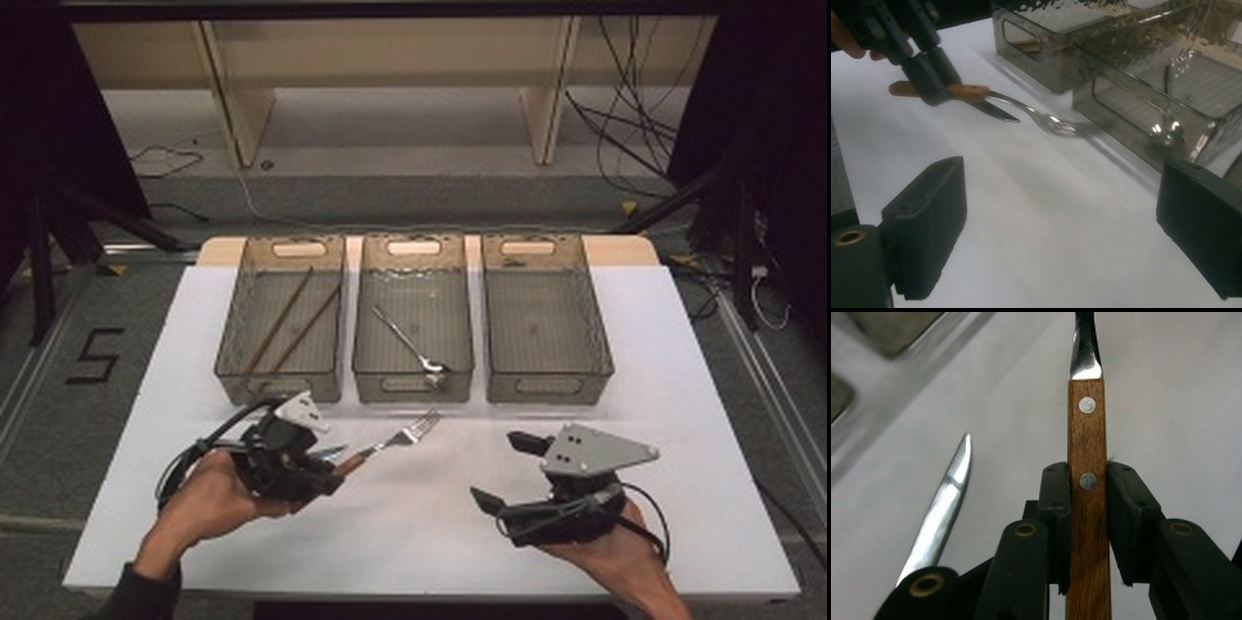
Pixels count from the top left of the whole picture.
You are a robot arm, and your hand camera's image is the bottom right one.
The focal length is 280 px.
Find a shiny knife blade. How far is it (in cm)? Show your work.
Pixel: (942, 504)
Endpoints: (928, 507), (954, 518)
Apparent size = √((954 - 928)² + (518 - 507)²) = 28 px
Actual size ≈ 1.6 cm
Distance from the camera = focal length · actual size / apparent size = 280 · 1.6 / 28 = 16.0 cm
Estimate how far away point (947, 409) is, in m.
0.171
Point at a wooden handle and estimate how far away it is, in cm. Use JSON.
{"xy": [1086, 433], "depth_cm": 8.5}
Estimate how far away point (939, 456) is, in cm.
16.4
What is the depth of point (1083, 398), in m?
0.086
